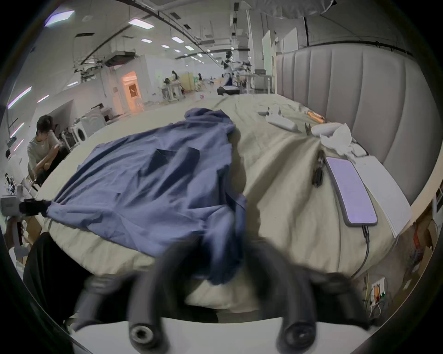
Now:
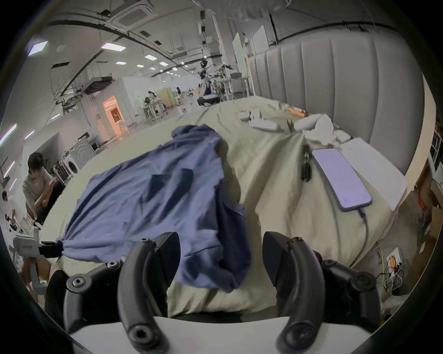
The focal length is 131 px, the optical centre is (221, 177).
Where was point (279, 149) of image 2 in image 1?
[293, 148]
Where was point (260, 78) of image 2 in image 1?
[285, 77]
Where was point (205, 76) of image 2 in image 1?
[228, 66]
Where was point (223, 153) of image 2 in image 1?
[235, 141]
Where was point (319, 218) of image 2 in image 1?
[323, 227]
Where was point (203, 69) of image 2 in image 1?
[229, 60]
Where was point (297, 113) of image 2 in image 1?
[316, 118]
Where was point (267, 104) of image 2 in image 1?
[287, 104]
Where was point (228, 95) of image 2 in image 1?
[249, 90]
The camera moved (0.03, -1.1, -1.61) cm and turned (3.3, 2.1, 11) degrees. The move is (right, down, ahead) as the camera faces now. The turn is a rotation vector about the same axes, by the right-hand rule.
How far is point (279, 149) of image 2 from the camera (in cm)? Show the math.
In image 1: (293, 148)
Lens distortion: too large to triangulate
Depth by eye ≈ 28.2 cm
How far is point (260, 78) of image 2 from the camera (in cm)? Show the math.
In image 1: (285, 77)
Lens distortion: too large to triangulate
Depth by eye ≈ 70.0 cm
